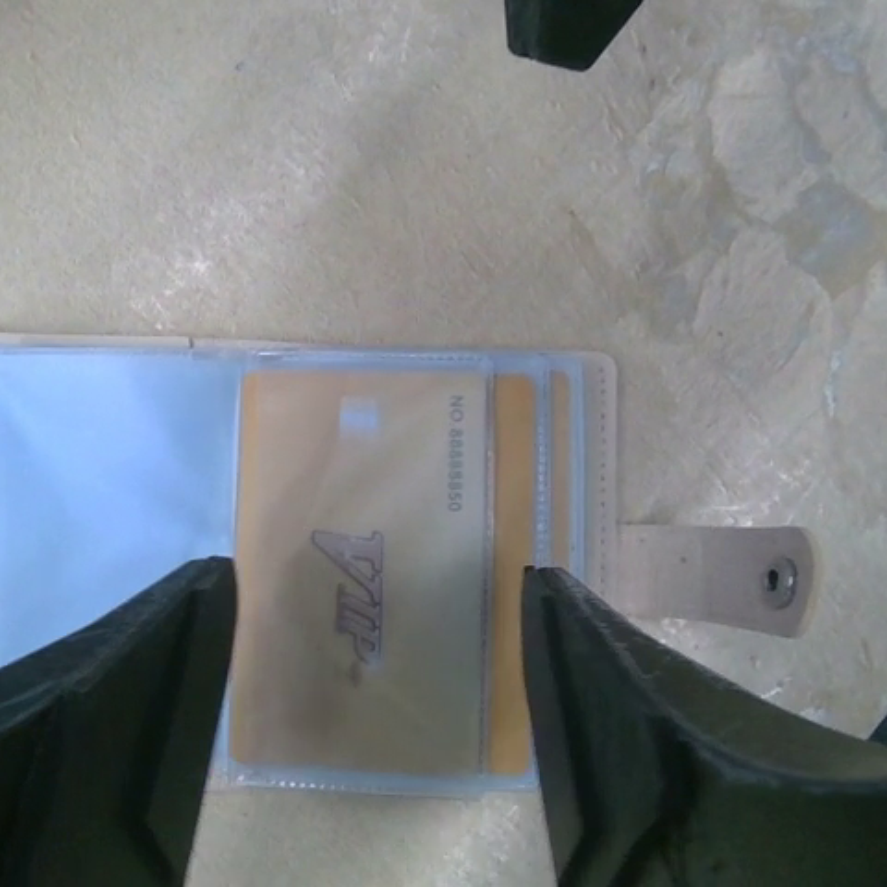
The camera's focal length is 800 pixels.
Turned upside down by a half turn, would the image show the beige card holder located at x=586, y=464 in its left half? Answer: Yes.
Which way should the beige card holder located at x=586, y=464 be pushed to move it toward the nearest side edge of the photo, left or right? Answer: Right.
